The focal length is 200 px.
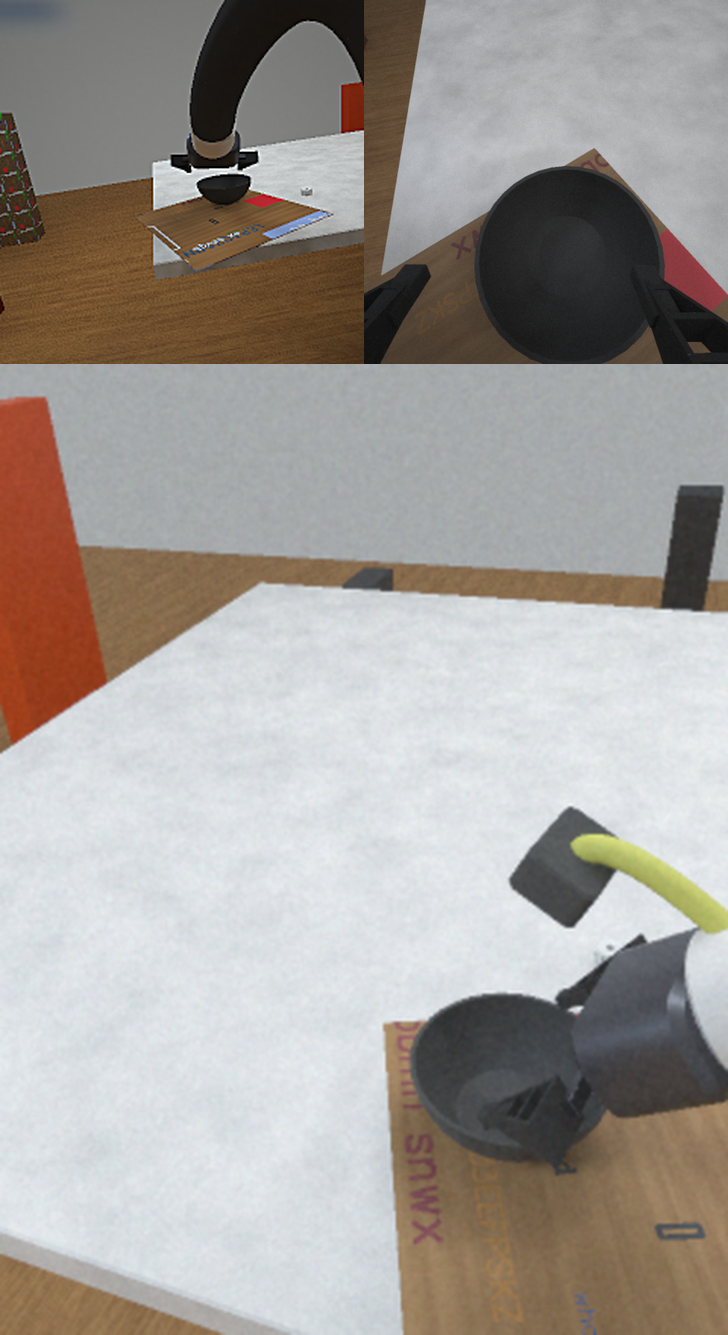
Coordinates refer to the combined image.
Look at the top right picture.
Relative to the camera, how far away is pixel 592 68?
0.870 feet

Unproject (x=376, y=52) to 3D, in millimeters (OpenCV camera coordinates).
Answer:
(-1643, -1257, 2007)

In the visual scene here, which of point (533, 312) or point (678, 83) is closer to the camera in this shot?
point (533, 312)

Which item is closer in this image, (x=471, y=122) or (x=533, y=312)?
(x=533, y=312)

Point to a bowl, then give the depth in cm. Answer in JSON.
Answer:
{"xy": [566, 265], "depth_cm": 16.0}

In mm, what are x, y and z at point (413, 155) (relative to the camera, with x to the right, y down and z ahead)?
(-149, -29, 231)

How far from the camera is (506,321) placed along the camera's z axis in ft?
0.388

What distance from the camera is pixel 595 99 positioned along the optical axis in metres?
0.241

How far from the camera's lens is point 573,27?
30.9 cm

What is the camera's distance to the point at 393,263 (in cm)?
18.2

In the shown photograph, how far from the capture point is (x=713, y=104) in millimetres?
220

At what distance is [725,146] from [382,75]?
2497mm

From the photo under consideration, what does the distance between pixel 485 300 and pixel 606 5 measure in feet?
1.454

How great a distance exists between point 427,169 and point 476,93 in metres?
0.117

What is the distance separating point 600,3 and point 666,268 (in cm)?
41.4

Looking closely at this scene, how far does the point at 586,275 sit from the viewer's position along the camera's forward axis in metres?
0.155

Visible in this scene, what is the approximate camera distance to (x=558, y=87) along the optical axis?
256 mm
